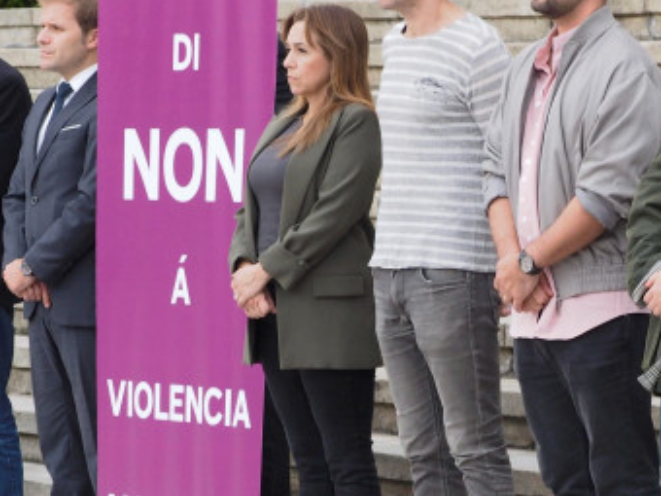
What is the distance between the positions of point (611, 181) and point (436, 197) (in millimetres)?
963

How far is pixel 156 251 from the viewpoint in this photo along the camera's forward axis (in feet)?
53.5

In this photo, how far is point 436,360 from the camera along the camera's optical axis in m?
14.5

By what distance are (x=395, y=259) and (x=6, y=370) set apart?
3331 millimetres

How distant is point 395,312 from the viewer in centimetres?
1472

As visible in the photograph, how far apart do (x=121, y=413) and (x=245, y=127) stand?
3.93 feet

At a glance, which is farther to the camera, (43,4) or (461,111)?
(43,4)

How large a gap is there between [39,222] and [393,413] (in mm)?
1960

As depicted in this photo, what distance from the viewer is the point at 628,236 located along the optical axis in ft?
44.5

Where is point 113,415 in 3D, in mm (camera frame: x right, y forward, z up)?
(-687, 16537, -530)

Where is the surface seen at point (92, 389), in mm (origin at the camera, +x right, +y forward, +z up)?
(-772, 16918, -460)

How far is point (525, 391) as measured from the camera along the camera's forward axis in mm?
14227

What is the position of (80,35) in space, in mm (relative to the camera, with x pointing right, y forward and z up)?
(-824, 17228, 699)

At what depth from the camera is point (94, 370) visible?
1692cm

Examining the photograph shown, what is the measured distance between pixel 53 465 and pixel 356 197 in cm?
254

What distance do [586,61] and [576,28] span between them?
17 cm

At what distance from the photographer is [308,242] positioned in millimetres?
14994

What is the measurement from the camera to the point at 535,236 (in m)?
14.0

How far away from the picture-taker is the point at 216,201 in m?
16.0

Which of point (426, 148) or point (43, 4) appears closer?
point (426, 148)
